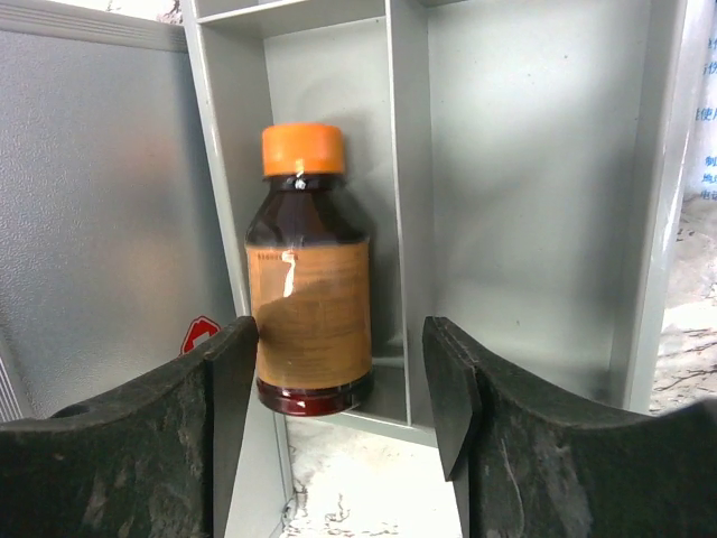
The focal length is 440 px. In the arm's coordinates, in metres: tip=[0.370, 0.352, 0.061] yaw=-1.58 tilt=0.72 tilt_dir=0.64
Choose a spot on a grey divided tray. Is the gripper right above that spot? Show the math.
Grey divided tray: pixel (527, 168)
Going straight down, the gripper lands at: (340, 325)
Offset right in the picture ≈ 0.050 m
Offset up in the picture ≈ 0.051 m
Picture right, in the arm's axes = (cos(yaw), sin(yaw)) = (cos(-1.58), sin(-1.58)) = (-0.009, -1.000)
Picture up, in the arm's axes = (-sin(yaw), cos(yaw)) = (1.000, -0.009)
Move = offset right · picture right + offset up · picture up = 0.050 · (-0.009, -1.000) + 0.051 · (1.000, -0.009) = (0.051, -0.050) m
Goal = tip + move = (0.370, 0.352) + (0.051, -0.050) = (0.421, 0.302) m
Distance to move = √(0.051² + (-0.050)²) = 0.071 m
Lined up (within 0.02 m)? 0.071 ≥ 0.02, so no
